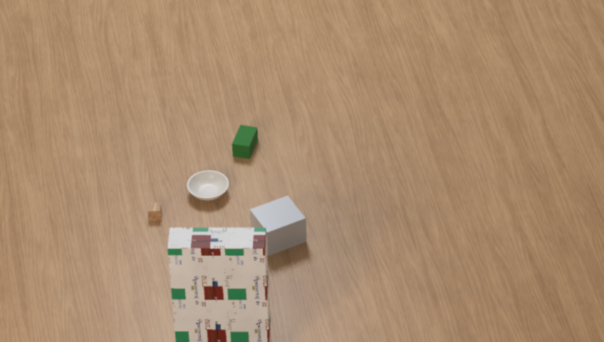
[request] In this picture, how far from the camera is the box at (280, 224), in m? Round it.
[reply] 4.6 m
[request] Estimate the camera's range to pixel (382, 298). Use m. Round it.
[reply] 4.5 m
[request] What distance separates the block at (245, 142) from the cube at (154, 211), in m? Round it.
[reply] 0.3 m
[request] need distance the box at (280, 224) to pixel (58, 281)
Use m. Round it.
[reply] 0.5 m
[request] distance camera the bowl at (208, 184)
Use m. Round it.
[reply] 4.8 m
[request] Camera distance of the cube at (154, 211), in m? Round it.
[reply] 4.7 m
